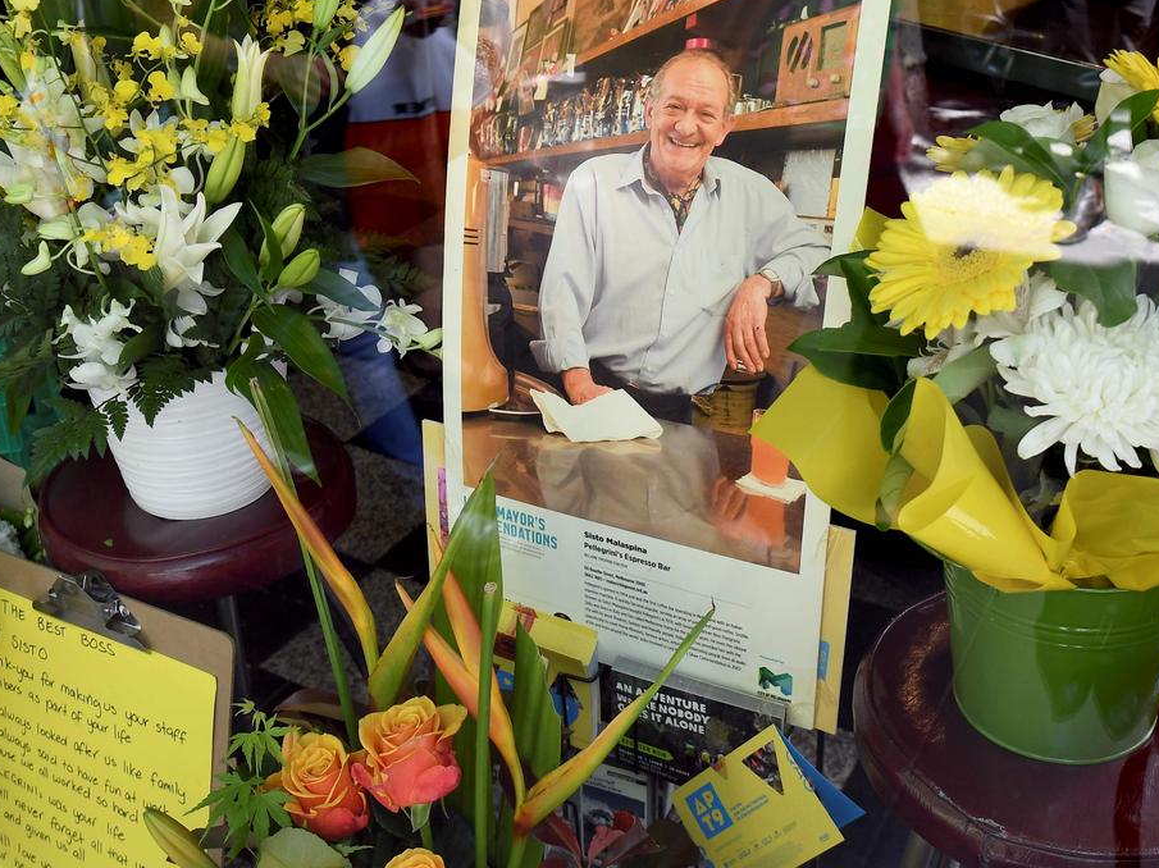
<question>How much further away from here is the white ceramic vase @ (192, 455) than the green bucket @ (1063, 663)?
A: 0.2 metres B: 0.4 metres</question>
<answer>B: 0.4 metres</answer>
<question>I want to know how far the clipboard @ (86, 633) is from the camera.
A: 1.0 metres B: 1.4 metres</question>
<answer>B: 1.4 metres</answer>
<question>i need the depth for the handwritten yellow note @ (80, 740)
A: 0.4 metres B: 0.7 metres C: 1.4 metres</question>
<answer>C: 1.4 metres</answer>
<question>Work out how far the point at (415, 323) is from the green bucket @ (1063, 663).
A: 5.6 metres B: 1.3 metres C: 2.7 metres D: 0.6 metres</question>
<answer>D: 0.6 metres</answer>
